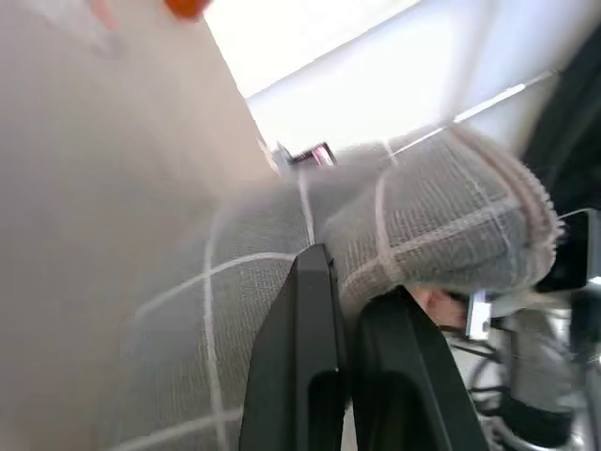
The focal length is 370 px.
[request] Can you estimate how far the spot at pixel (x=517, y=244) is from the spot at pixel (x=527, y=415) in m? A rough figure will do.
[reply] 0.34
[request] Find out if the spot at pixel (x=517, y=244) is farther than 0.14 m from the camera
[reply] no
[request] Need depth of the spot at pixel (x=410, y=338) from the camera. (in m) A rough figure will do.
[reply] 0.06
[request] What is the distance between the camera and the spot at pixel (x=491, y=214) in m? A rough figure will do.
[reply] 0.06
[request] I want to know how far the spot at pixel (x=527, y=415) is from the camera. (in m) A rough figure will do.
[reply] 0.32
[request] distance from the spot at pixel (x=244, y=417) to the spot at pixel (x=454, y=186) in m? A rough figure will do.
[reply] 0.05
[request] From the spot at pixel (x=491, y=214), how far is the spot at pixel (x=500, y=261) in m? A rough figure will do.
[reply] 0.01
